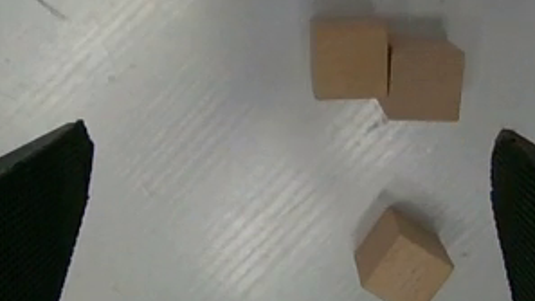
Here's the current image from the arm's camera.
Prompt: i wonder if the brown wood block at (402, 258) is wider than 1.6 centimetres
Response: Yep.

